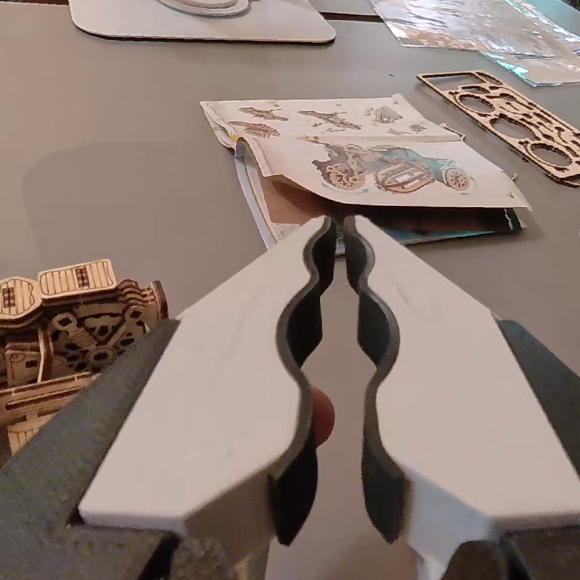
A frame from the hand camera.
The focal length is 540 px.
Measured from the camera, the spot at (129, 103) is 37 centimetres away.
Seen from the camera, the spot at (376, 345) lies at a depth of 10 centimetres.
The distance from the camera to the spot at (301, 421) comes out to 8 centimetres.
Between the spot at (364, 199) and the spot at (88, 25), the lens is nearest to the spot at (364, 199).
